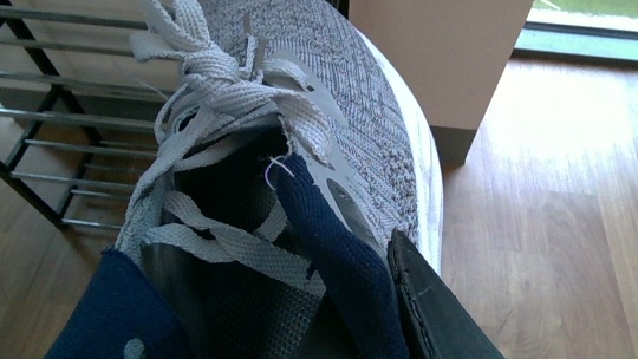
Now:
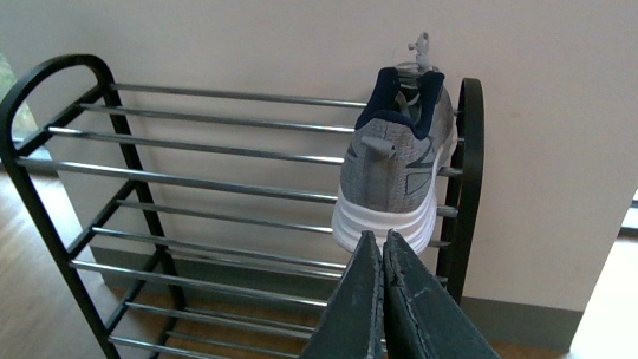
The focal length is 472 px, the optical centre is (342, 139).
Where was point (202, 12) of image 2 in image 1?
out of view
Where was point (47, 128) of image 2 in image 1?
out of view
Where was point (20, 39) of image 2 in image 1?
out of view
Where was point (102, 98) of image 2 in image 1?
out of view
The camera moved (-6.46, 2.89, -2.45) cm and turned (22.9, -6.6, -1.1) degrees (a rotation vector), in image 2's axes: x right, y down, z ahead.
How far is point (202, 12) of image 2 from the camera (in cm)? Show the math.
Match in image 1: out of view, so can't triangulate
Depth by eye ~ 57.4 cm
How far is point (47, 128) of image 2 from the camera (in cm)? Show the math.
Match in image 1: out of view, so can't triangulate
Depth by eye ~ 54.5 cm
